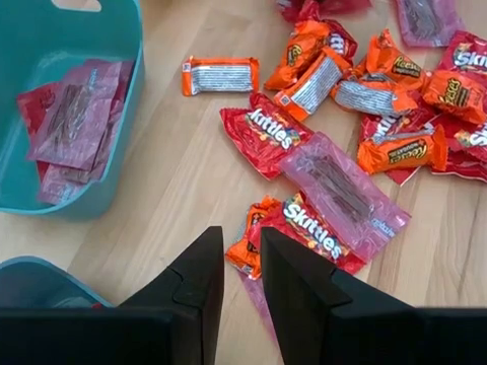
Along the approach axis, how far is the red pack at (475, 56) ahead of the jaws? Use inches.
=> Around 9.9 in forward.
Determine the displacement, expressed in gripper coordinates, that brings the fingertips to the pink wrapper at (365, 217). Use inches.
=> Using the gripper's own axes, the move from the fingertips to the pink wrapper at (365, 217) is 4.6 in to the right, 2.6 in down and 6.2 in forward.
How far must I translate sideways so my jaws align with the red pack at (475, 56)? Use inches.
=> For the red pack at (475, 56): 9.7 in to the right.
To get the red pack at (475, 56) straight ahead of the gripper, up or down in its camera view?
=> Needs to go up.
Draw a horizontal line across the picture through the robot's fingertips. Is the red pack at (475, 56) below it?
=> No.
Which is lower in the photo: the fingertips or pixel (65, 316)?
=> Pixel (65, 316) is lower in the photo.
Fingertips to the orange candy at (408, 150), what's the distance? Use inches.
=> That's about 9.2 in.
